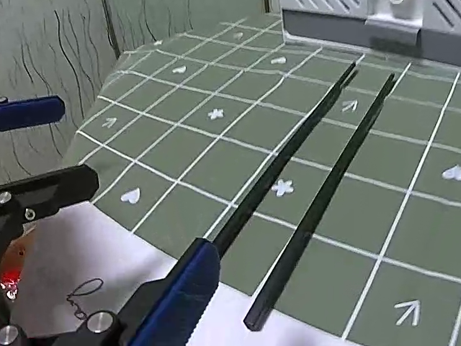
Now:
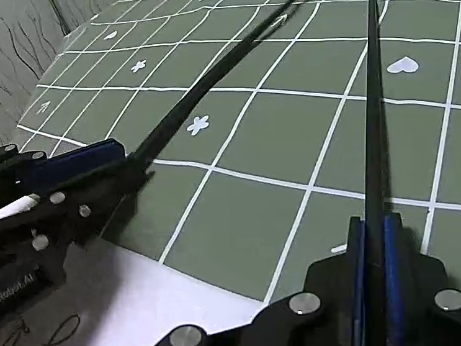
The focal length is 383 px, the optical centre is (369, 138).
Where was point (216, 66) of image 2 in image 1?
[295, 138]
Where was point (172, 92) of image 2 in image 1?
[254, 150]
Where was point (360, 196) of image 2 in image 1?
[418, 269]
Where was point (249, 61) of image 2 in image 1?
[323, 139]
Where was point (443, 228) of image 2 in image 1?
out of view
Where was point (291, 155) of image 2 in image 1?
[366, 231]
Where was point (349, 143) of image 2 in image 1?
[411, 230]
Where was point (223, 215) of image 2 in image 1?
[309, 268]
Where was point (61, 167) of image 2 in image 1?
moved
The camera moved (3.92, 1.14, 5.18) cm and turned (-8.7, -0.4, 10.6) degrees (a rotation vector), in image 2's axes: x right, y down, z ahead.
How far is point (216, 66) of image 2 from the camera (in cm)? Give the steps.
Same point in image 1: (295, 138)
Lens distortion: too large to triangulate
Depth ≈ 21.5 cm
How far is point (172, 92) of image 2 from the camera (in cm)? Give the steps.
Same point in image 1: (254, 150)
Lens distortion: too large to triangulate
Depth ≈ 20.7 cm
